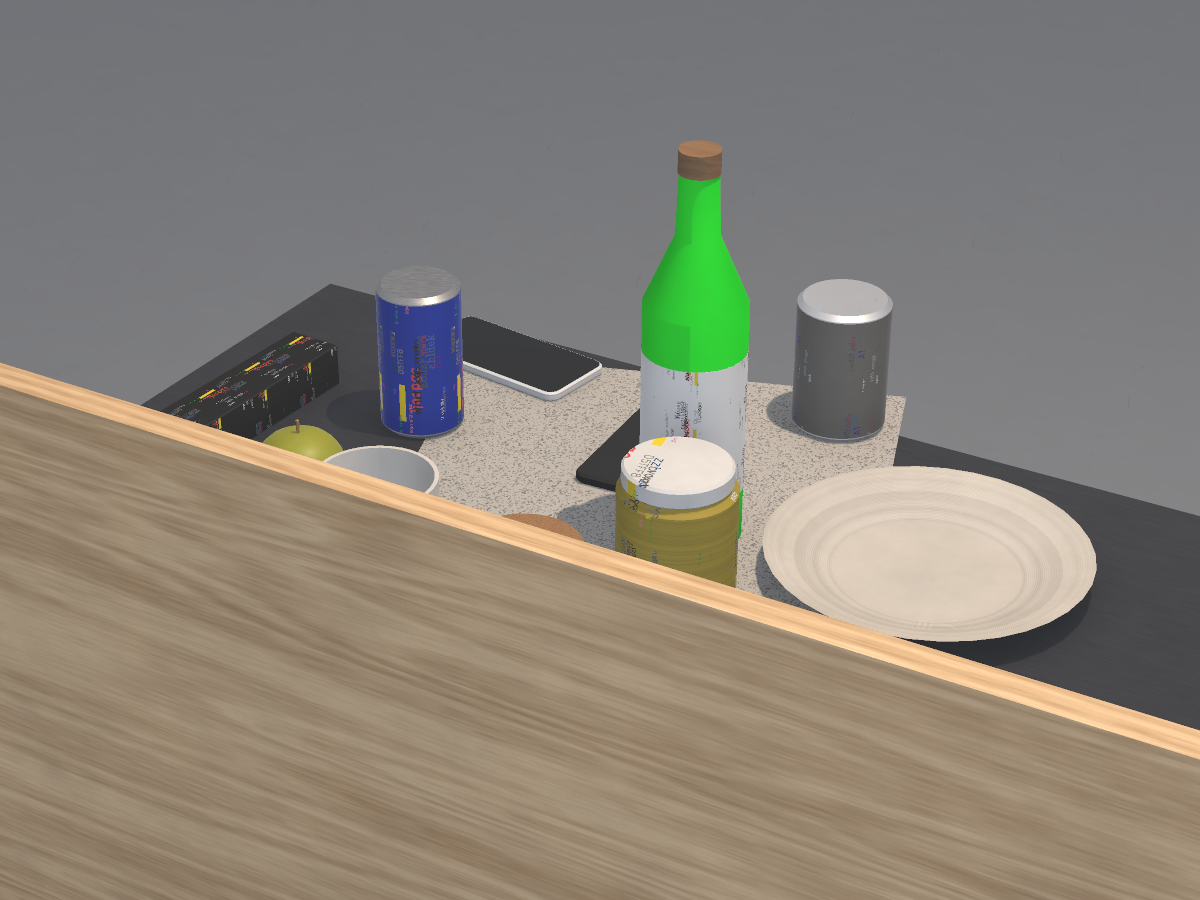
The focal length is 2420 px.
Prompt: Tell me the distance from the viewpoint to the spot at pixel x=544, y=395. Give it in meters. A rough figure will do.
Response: about 2.0 m

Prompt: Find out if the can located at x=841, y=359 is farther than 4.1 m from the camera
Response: no

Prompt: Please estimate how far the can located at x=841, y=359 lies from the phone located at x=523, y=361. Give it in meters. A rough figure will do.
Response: about 0.3 m

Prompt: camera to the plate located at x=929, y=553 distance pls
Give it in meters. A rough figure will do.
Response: about 1.8 m

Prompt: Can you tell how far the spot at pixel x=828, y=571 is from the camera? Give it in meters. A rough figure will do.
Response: about 1.7 m

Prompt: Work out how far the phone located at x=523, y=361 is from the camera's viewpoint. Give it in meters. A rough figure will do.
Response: about 2.0 m

